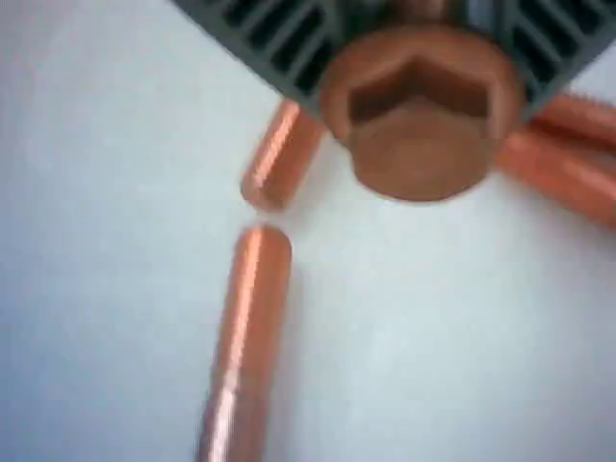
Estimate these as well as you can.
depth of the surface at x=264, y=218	6.9 inches
